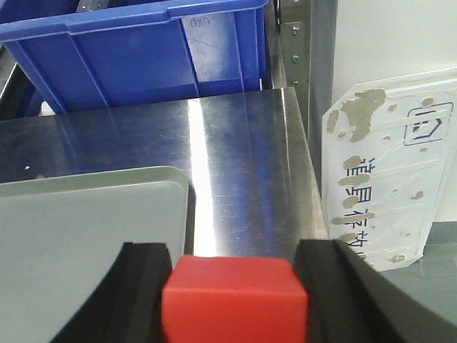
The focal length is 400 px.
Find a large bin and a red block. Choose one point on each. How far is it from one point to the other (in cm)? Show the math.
Large bin: at (175, 40), depth ≈ 50.3 cm
Red block: at (234, 312), depth ≈ 9.0 cm
Offset in the image plane ≈ 19.6 cm
Depth offset = 50.3 − 9.0 = 41.3 cm
Total distance = √(offset in the image plane² + depth offset²) = √(19.6² + 41.3²) = 45.7 cm
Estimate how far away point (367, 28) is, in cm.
71.7
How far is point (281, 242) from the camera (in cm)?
37.6
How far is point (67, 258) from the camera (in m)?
0.40
